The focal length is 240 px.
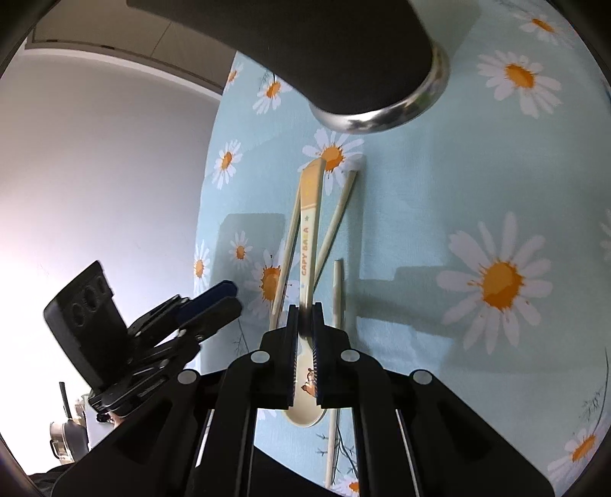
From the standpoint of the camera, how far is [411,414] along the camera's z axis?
0.056 m

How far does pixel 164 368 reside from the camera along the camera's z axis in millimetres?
118

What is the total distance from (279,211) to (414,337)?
0.133m

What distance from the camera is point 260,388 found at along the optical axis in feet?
0.221

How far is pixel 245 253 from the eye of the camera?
0.209m

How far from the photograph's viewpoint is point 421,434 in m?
0.045

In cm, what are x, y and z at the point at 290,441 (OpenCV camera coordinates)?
(-1.1, 16.5, 15.8)

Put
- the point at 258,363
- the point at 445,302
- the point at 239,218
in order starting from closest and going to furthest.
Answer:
the point at 258,363, the point at 445,302, the point at 239,218

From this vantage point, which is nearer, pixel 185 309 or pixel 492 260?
pixel 492 260

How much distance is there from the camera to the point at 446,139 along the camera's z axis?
103 millimetres

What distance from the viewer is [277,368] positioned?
0.075m

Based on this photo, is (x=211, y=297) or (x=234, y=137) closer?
(x=211, y=297)

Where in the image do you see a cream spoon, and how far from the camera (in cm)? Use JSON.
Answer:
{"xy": [307, 229], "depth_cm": 11.7}

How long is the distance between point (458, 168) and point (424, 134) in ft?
0.097

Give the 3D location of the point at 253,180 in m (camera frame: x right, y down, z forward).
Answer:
(-0.046, -0.068, 0.209)

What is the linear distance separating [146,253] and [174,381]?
1280 mm

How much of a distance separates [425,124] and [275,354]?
14.5 centimetres

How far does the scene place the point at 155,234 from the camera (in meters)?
1.105
